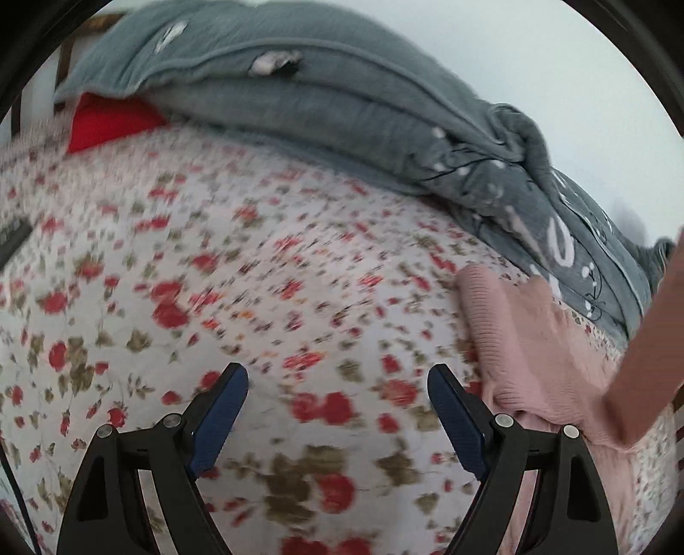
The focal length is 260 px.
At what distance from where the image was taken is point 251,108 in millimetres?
298

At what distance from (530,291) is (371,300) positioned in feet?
0.84

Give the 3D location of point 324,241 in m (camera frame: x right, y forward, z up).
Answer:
(-0.012, 0.224, 0.048)

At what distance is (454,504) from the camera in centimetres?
10.3

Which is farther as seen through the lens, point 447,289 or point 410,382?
point 447,289

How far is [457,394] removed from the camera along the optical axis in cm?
8.6

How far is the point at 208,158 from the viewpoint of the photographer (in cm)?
29.4

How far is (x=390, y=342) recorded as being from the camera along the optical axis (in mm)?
169

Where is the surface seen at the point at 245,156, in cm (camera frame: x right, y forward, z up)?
(-13.5, 32.7, 20.6)

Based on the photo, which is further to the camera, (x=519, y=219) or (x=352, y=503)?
(x=519, y=219)

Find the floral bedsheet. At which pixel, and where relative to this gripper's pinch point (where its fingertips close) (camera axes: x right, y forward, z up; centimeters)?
[214, 278], offset (-8.2, 3.1, 4.8)

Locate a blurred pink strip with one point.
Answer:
(641, 342)

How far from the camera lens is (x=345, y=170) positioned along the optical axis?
361 mm

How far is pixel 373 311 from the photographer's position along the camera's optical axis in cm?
18.4

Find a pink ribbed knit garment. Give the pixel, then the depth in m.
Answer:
[526, 342], 0.232 m

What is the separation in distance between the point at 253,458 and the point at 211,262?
5.20 inches

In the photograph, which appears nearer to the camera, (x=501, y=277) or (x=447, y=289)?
(x=447, y=289)

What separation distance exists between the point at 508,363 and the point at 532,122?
403mm

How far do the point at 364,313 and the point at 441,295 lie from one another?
95 mm

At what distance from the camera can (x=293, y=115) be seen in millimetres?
298
